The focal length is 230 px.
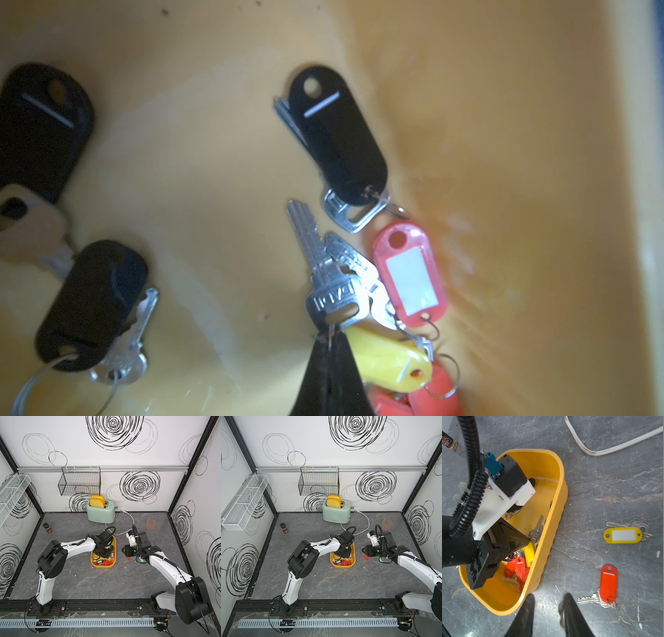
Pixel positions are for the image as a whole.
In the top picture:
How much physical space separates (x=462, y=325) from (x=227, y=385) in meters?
0.10

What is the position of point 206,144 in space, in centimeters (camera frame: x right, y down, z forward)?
(-4.3, -2.2, 8.1)

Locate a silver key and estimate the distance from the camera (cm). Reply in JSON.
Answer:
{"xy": [332, 299], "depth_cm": 9.4}

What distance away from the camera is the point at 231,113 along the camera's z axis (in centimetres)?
8.0

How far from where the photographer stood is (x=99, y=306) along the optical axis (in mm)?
81

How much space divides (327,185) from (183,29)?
6.6cm

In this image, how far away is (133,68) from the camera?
74mm

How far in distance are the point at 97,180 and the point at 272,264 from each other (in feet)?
0.21

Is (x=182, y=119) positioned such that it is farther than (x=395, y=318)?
No

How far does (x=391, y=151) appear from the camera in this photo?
0.09 m

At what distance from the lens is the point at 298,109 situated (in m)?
0.08

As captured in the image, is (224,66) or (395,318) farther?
(395,318)

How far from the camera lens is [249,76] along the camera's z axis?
79mm

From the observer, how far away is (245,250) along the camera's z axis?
0.09 m

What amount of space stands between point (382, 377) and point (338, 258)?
0.05 metres

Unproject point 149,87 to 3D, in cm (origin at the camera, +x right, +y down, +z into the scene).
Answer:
(-5.9, -3.8, 7.6)

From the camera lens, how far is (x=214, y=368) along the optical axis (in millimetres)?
96
